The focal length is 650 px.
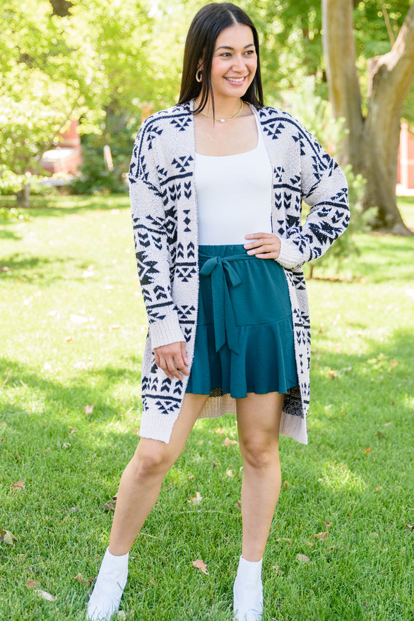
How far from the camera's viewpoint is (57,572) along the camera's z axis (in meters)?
2.63

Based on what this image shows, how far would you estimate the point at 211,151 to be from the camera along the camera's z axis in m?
2.22

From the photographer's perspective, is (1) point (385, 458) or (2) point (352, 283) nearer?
(1) point (385, 458)

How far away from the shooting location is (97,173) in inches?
908

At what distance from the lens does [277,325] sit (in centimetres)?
222

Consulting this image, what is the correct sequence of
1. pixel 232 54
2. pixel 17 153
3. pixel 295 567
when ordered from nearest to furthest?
pixel 232 54 → pixel 295 567 → pixel 17 153

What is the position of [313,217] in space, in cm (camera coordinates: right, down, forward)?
(39, -34, 238)

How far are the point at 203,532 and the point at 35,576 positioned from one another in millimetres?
770

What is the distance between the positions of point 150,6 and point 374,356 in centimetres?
1719

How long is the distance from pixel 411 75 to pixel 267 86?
26.8ft

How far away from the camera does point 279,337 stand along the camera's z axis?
2217 millimetres

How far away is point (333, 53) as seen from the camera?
12.2 metres

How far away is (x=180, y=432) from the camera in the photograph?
2.22 metres

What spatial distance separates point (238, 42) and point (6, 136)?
12.9m

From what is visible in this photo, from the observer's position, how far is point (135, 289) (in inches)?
316

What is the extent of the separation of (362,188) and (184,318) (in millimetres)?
6761

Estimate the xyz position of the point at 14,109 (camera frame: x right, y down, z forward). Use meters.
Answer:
(-2.41, -2.51, 8.16)

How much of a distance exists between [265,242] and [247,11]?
1785 centimetres

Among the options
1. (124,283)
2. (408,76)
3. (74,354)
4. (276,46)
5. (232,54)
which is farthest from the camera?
(276,46)

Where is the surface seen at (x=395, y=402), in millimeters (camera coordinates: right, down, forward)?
(1356, 662, 4720)

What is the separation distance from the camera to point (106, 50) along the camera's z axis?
1855 cm

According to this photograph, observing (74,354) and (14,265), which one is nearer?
(74,354)

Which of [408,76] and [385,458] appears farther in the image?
[408,76]
